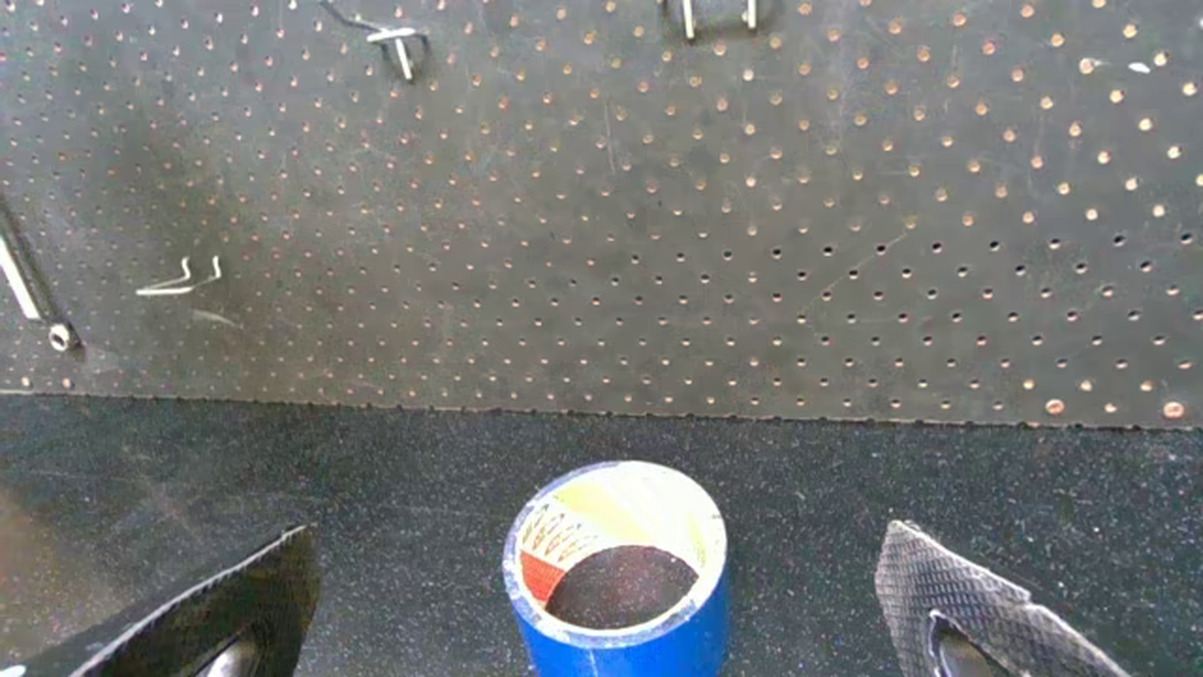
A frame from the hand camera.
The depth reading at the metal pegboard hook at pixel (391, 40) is 335 millimetres.
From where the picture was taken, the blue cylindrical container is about 278 millimetres away.
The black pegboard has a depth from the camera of 310 millimetres.
